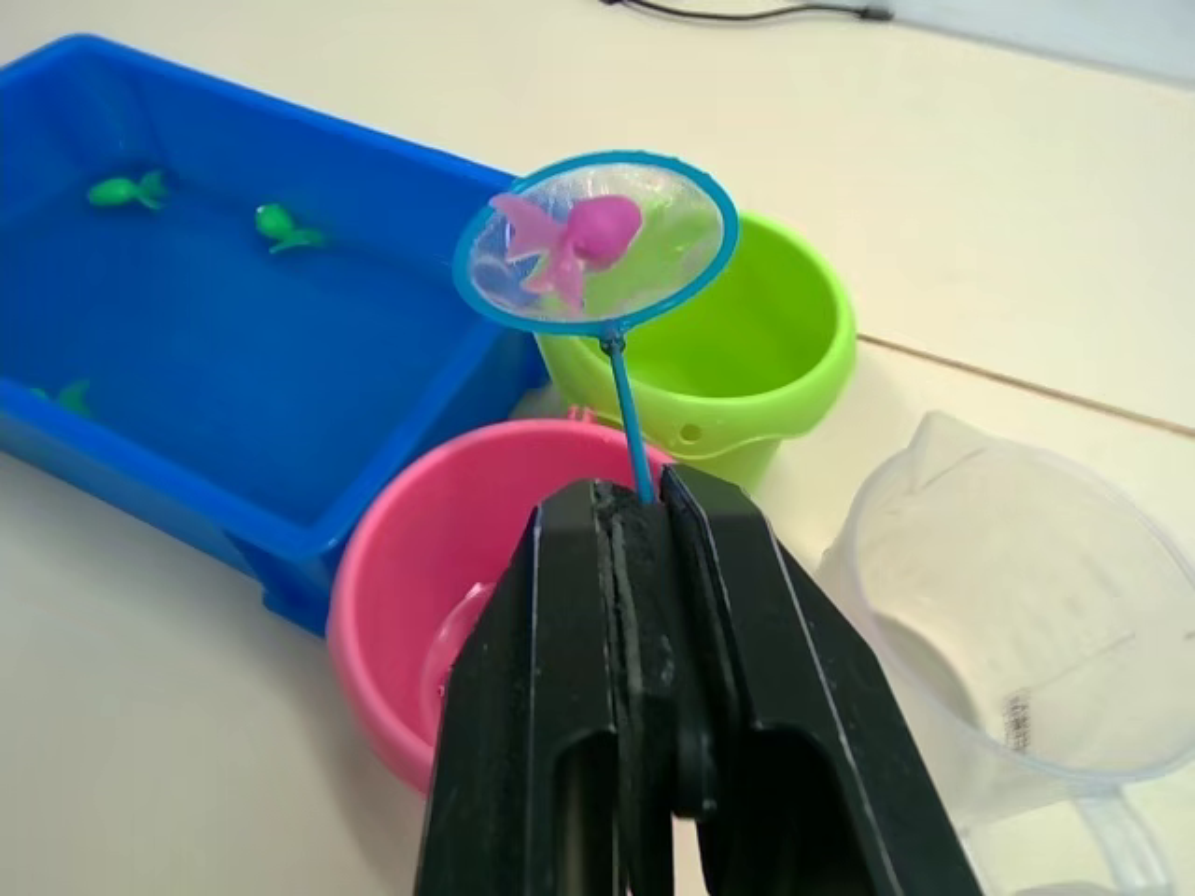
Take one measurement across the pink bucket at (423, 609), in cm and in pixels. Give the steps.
Physical size ≈ 9.4 cm
Opposite edges: (356, 713), (548, 419)
Size in pixels = √((548 - 356)² + (713 - 419)²) = 351 px
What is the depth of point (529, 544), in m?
0.072
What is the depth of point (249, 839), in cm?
22.5
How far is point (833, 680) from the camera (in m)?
0.059
